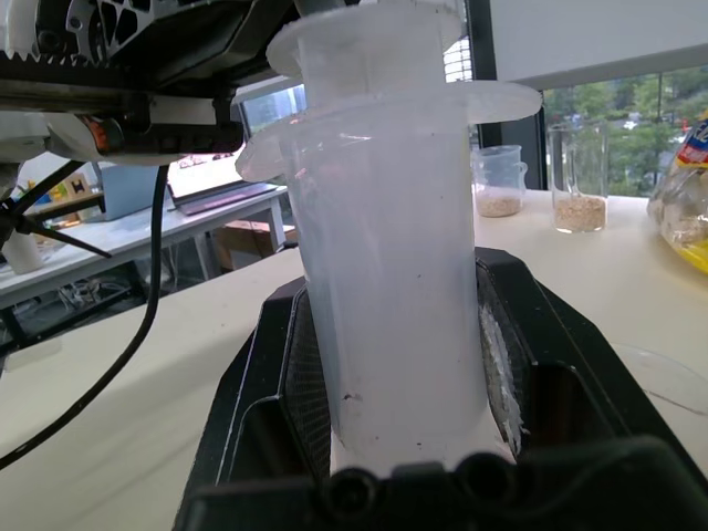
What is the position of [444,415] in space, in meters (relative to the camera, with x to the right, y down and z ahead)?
(0.018, 0.028, 0.081)

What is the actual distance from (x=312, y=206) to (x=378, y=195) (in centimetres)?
1.2

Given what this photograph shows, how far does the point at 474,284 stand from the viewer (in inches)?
3.18

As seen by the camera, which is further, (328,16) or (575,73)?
(575,73)

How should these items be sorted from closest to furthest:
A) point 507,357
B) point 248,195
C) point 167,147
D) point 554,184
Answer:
point 507,357 → point 167,147 → point 554,184 → point 248,195

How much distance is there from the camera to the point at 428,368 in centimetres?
7.8

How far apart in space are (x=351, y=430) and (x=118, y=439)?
260 mm

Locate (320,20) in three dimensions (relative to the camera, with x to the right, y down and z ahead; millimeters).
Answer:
(-5, -40, 71)

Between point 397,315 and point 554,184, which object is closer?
point 397,315

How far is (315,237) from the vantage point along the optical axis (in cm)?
7.7

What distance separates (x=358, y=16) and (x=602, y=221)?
1.678 ft

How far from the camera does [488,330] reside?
7.9cm

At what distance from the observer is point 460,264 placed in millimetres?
77

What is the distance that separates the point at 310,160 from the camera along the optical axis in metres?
0.073

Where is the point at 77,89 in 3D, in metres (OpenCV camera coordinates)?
(-0.066, -0.042, 0.105)

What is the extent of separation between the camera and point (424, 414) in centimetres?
8.0

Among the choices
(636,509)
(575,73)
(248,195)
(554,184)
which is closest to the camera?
(636,509)

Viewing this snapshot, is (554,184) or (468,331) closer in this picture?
(468,331)

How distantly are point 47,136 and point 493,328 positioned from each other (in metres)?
0.219

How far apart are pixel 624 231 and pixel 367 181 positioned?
52.0cm

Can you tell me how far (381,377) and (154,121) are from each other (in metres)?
0.094

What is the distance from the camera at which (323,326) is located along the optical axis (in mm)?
81

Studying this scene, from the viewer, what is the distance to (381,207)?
0.071m
